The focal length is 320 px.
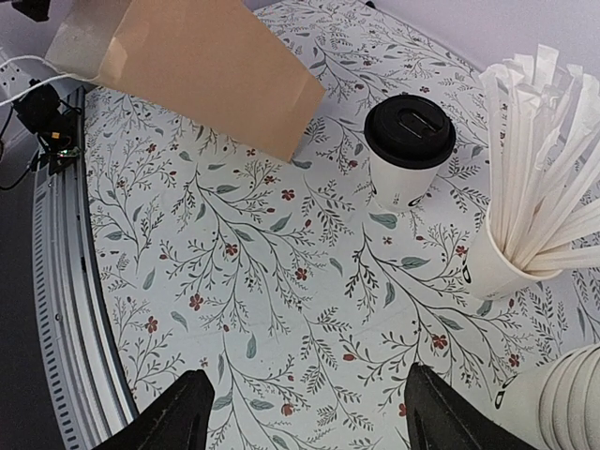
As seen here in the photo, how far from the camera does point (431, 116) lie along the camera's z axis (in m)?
0.27

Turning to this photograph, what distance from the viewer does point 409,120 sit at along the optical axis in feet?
0.90

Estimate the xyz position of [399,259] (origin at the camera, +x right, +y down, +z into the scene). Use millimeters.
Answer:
(107, 39, 335)

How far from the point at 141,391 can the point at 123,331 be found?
0.251 ft

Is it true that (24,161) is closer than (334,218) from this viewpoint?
No

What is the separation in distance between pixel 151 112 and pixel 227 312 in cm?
40.6

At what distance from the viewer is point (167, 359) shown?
30.9cm

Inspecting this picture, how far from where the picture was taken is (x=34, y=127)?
17.11 inches

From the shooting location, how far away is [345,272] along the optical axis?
33.7 centimetres

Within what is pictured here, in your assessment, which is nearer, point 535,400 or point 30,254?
point 535,400

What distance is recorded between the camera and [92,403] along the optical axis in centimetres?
28.5

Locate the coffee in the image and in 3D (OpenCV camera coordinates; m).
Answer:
[405,164], at (0.091, -0.051, 0.266)

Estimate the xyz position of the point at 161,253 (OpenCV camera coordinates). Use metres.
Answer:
(-0.175, 0.038, 0.374)

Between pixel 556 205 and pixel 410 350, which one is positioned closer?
pixel 556 205

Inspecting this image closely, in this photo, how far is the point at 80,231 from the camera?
40.9 cm

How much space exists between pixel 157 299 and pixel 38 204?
1.176 feet

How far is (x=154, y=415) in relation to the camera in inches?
2.52

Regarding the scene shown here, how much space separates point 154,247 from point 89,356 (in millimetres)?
169
